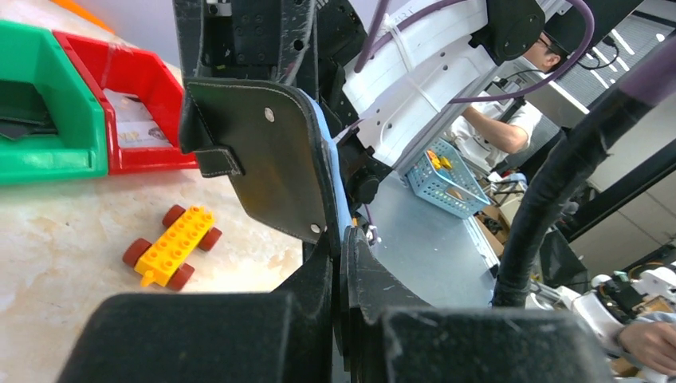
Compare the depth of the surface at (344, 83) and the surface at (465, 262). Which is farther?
the surface at (465, 262)
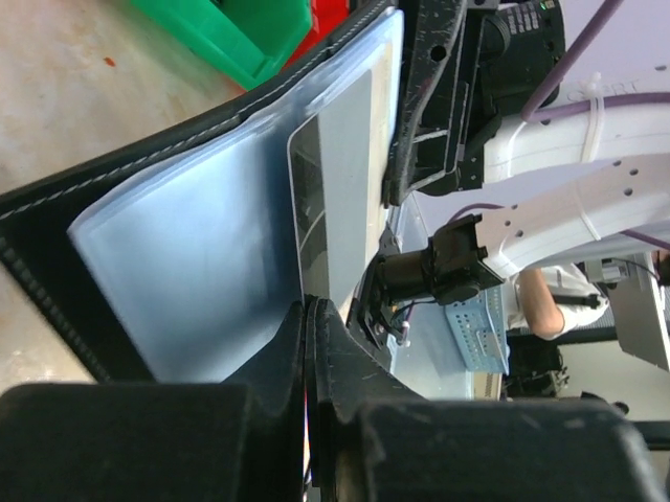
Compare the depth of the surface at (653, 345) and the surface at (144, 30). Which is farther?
the surface at (653, 345)
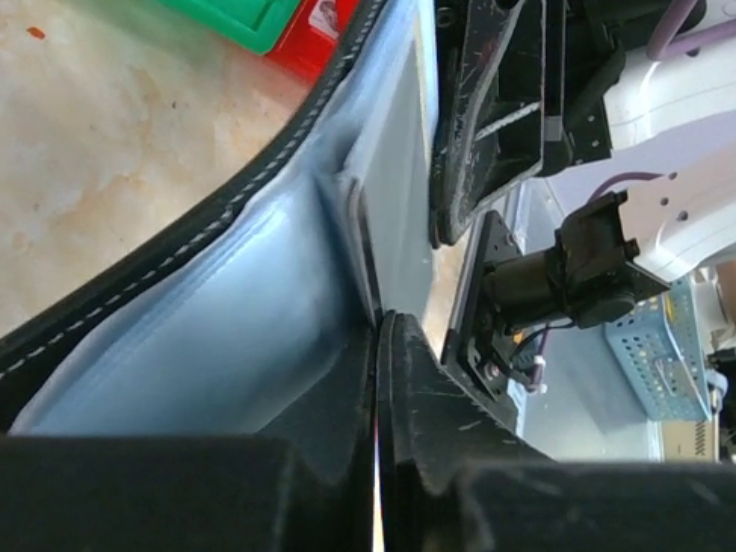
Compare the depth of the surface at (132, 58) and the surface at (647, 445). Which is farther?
the surface at (647, 445)
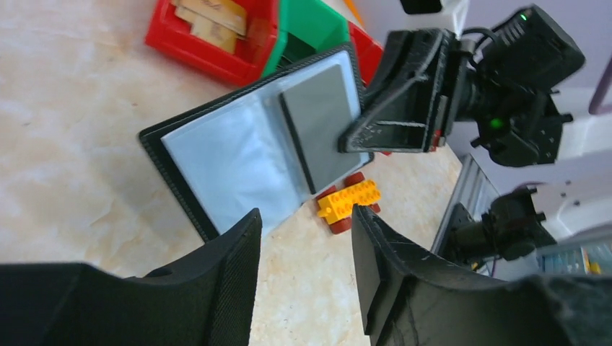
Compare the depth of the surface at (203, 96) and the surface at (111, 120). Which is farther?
the surface at (203, 96)
